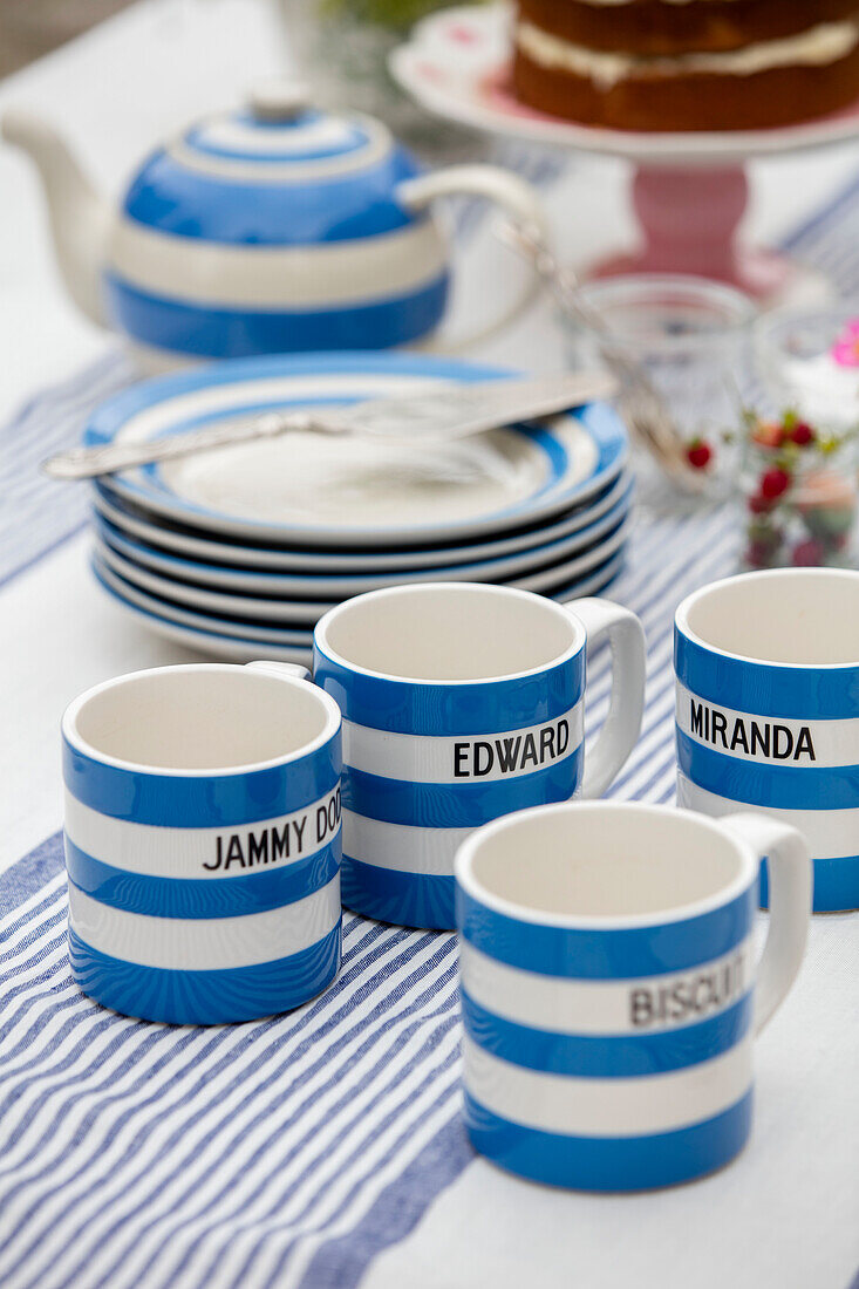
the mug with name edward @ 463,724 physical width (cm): 8.3
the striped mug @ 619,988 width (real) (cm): 7.5
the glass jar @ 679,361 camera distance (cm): 100.8
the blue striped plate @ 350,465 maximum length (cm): 18.4
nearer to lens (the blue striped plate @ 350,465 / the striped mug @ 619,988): striped mug
